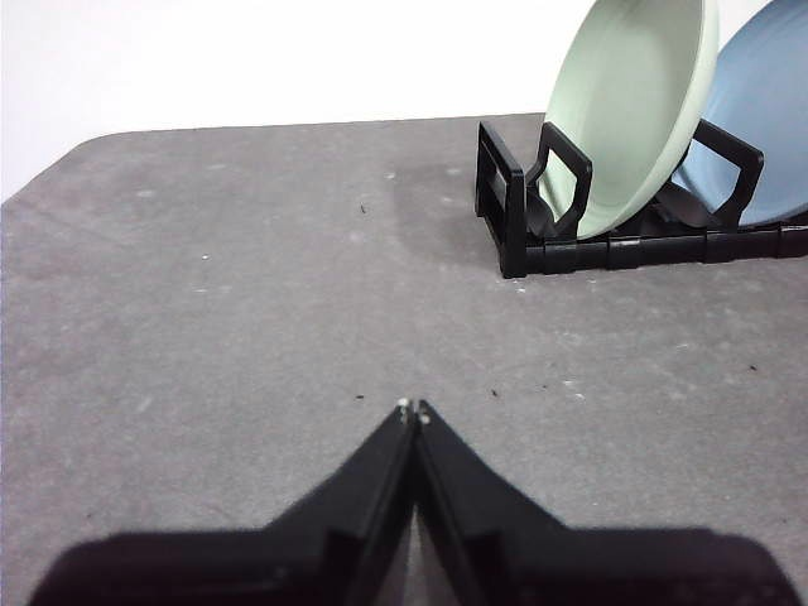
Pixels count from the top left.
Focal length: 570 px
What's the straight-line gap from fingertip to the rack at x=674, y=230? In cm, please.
I estimate 36.1cm.

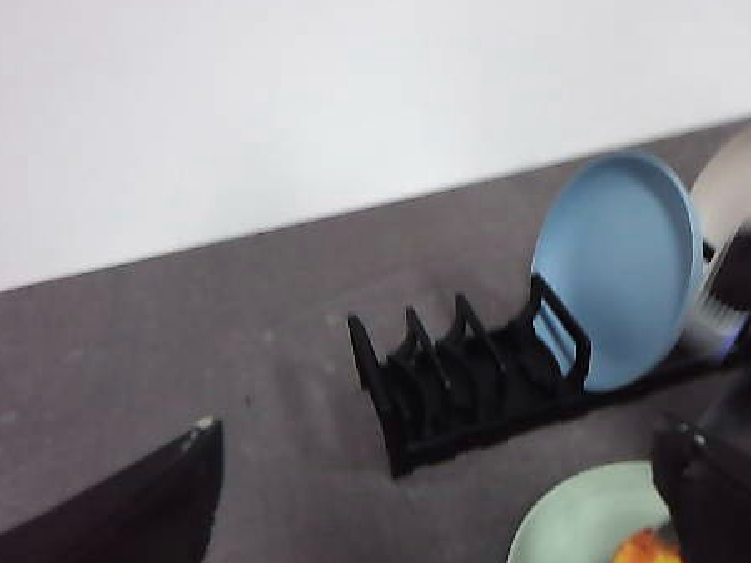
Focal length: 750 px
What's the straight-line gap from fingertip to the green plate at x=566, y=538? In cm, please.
I estimate 44.2cm.

